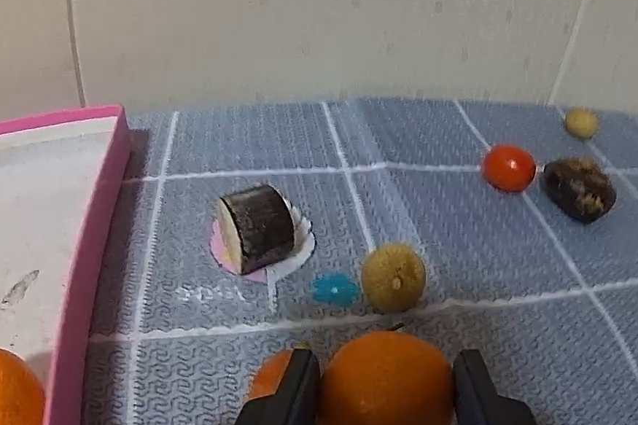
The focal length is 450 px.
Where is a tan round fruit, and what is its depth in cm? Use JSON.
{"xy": [393, 276], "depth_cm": 17.0}
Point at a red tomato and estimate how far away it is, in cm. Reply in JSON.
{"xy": [510, 168], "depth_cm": 24.7}
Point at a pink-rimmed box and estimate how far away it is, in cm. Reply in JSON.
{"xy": [92, 236], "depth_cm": 16.0}
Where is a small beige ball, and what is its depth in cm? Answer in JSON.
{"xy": [581, 123], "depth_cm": 32.6}
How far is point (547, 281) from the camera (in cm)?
20.9
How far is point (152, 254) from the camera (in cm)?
18.3
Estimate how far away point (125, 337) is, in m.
0.15
